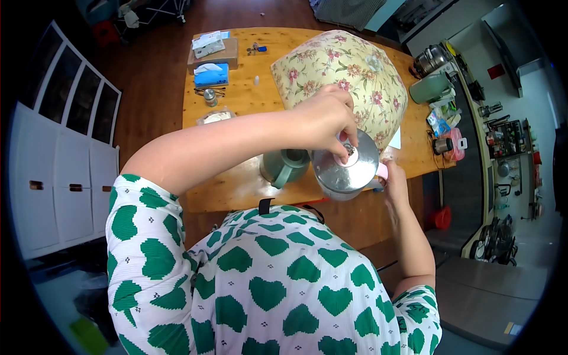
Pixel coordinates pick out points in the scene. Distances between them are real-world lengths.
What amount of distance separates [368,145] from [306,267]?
0.26 meters

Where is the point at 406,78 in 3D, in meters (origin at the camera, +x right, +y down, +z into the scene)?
(0.791, -0.619, 0.940)

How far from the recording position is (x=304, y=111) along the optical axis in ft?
0.78

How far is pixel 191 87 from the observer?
0.66 meters

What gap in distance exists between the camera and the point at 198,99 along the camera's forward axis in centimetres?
66.8

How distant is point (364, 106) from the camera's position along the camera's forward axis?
0.60 meters

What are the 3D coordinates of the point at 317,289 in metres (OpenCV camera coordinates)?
(0.037, 0.162, 0.206)

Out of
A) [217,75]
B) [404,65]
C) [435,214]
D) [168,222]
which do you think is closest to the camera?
[168,222]

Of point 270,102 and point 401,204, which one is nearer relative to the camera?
point 401,204

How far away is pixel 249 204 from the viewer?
0.69 metres

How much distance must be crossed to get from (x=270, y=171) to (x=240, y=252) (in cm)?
28.5

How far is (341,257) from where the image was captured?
0.26m

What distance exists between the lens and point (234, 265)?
20.7 centimetres

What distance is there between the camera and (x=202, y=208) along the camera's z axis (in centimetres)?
62.9

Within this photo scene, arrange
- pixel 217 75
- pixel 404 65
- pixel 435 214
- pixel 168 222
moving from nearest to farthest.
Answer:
pixel 168 222 → pixel 217 75 → pixel 404 65 → pixel 435 214

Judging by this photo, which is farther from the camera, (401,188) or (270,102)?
(270,102)

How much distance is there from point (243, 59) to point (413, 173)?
110.2 cm

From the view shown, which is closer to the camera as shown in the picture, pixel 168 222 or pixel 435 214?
pixel 168 222

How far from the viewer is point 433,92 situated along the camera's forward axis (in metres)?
0.85

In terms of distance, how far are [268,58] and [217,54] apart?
0.26m

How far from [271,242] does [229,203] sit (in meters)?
0.46

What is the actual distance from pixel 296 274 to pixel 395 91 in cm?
75.9

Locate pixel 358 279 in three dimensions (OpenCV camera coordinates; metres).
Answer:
(0.104, 0.164, 0.224)
